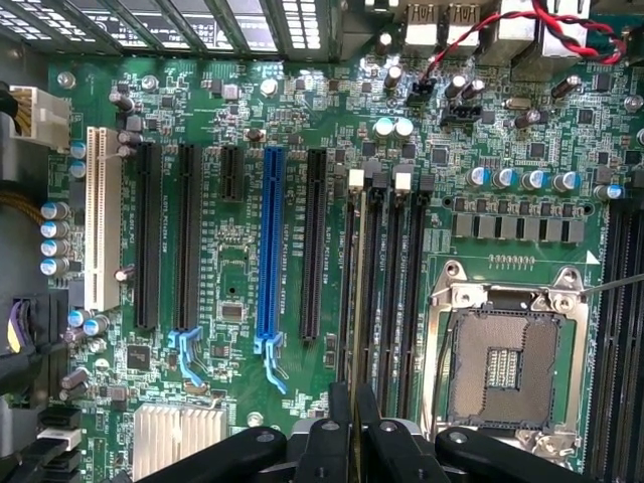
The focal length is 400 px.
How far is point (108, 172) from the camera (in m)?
0.184
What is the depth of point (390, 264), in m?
0.192
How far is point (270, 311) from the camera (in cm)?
19.2
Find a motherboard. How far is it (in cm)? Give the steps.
Position in the image: (269, 231)
Edge pixels: (43, 269), (604, 257)
Apparent span = √((604 − 43)² + (269 − 257)²) = 561 px
Physical span ≈ 27.3 cm
Depth = focal length × physical span / apparent span = 400 × 27.3 / 561 = 19.5 cm
